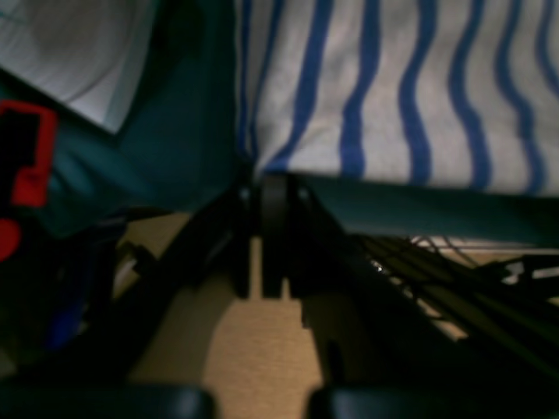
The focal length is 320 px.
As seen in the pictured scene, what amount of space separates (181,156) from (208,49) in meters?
0.06

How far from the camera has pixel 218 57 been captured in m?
0.17

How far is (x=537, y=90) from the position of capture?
0.15m

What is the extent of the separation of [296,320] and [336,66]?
87.7 centimetres

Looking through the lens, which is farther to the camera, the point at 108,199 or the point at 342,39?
the point at 108,199

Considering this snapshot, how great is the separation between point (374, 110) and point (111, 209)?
0.15 meters

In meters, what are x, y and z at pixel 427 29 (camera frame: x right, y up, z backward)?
(0.069, 0.084, -0.151)

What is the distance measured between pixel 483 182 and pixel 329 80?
0.276 feet

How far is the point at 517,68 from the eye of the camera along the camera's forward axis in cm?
15.3

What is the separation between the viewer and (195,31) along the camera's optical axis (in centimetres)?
16.7

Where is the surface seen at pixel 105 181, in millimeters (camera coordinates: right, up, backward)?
(-97, 16, -174)

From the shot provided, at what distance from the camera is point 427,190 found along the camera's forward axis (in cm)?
16.5

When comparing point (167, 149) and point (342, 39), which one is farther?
point (167, 149)

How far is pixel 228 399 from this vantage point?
954 mm

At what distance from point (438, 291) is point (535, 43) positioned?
36.6 cm

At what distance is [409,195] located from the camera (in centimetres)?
16.6

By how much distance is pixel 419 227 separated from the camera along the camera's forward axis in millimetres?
168

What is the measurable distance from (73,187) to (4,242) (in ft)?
0.14

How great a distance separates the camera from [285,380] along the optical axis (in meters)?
0.94

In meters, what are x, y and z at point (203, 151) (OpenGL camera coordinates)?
(-0.041, 0.032, -0.170)
